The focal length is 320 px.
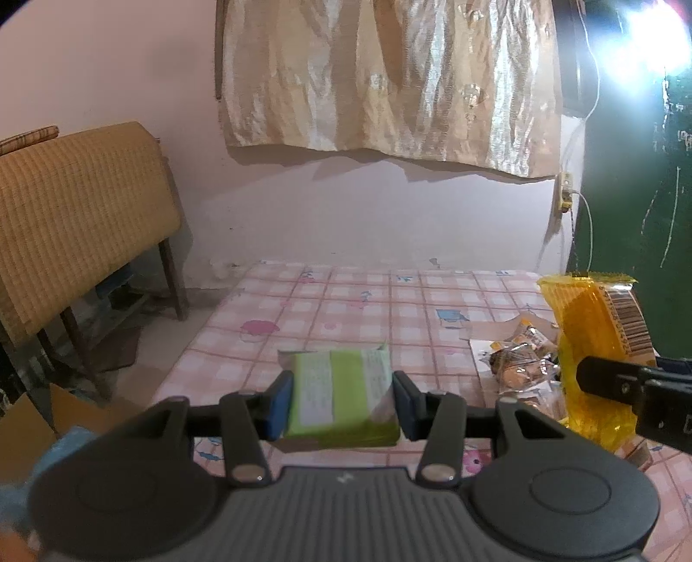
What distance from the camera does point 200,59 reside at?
0.84 meters

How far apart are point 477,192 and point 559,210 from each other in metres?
0.36

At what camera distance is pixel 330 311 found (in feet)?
1.86

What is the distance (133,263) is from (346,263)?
0.97 m

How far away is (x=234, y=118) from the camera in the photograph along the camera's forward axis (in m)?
0.88

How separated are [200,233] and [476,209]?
1.07 m

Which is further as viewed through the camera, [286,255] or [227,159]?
[286,255]

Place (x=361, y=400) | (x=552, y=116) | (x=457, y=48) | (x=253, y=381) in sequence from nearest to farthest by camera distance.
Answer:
(x=361, y=400) < (x=253, y=381) < (x=457, y=48) < (x=552, y=116)

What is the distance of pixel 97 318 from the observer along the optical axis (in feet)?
3.88

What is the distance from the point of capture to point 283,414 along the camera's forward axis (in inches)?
4.38

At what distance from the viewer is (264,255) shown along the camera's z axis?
1221 millimetres

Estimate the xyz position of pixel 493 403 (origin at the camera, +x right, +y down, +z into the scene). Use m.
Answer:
(0.189, 0.130, 0.366)

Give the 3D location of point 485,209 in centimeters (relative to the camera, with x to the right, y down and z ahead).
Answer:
(51.8, -34.2, 107.8)

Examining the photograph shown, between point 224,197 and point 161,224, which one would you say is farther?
point 224,197

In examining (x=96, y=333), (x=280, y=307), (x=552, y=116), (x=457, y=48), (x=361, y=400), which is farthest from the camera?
(x=96, y=333)

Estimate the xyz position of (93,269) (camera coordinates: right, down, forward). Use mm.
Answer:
(-683, -85, 672)

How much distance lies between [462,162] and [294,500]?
1123 mm

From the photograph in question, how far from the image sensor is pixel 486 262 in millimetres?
1181

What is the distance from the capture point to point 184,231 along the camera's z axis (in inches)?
46.52

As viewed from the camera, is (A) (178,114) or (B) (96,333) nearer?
(A) (178,114)

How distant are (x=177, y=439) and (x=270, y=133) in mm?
1028

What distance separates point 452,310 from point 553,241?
895mm

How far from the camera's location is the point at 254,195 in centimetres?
110.5
